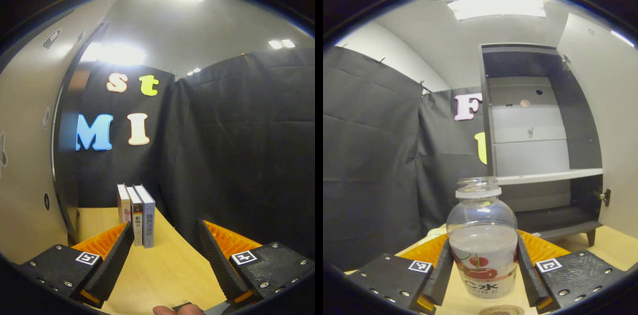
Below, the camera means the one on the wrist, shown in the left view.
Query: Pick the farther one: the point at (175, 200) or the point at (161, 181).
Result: point at (161, 181)
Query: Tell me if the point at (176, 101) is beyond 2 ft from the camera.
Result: Yes.
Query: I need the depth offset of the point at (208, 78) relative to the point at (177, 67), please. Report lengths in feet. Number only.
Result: -1.9
